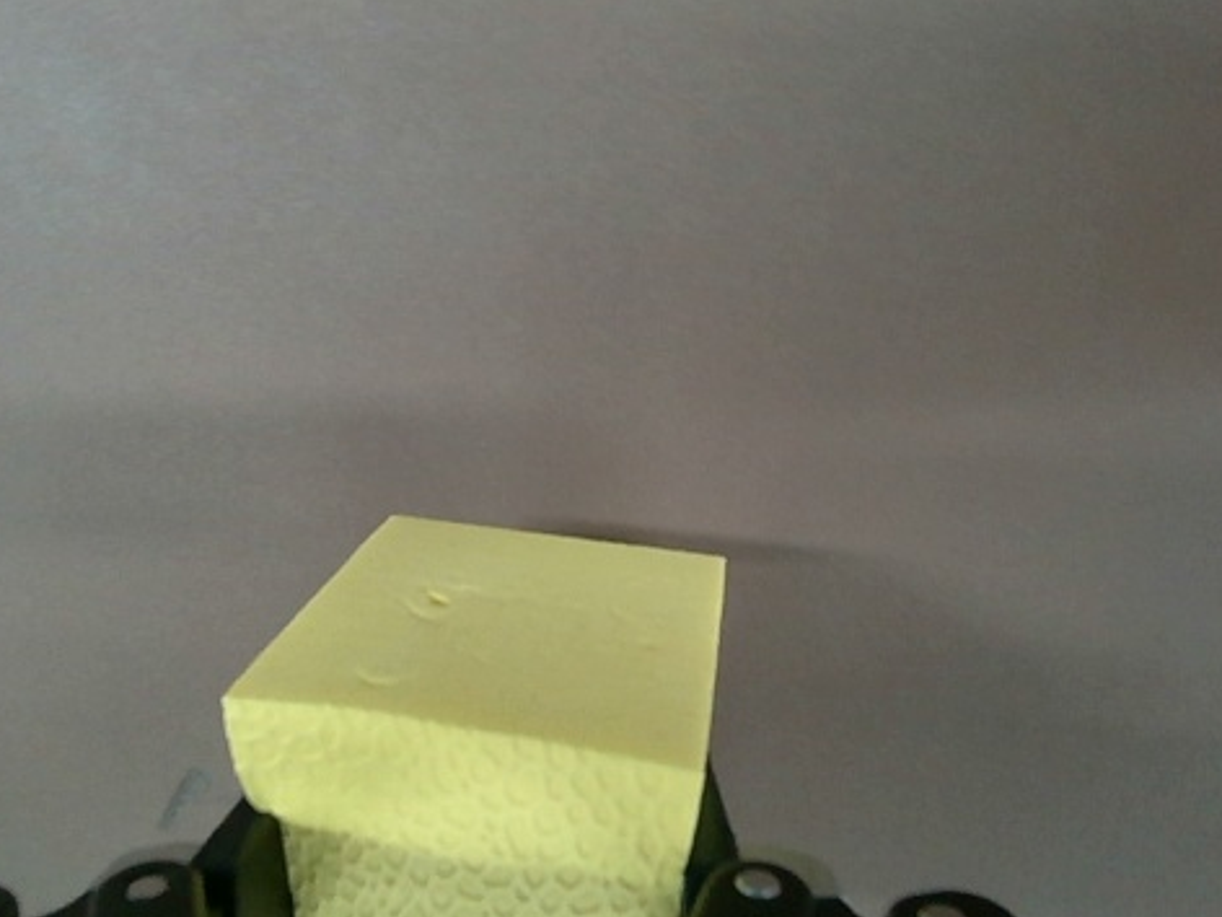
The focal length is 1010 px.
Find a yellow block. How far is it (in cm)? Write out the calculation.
Location: (472, 736)
Opposite edges: (239, 776), (692, 824)
Apparent size = √((692 − 239)² + (824 − 776)²) = 456 px
Physical size ≈ 5.8 cm
Distance = focal length × physical size ÷ apparent size = 1010 × 5.8 ÷ 456 = 12.8 cm
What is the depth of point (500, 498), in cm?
22.0
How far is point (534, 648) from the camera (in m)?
0.138
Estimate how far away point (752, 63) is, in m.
0.198
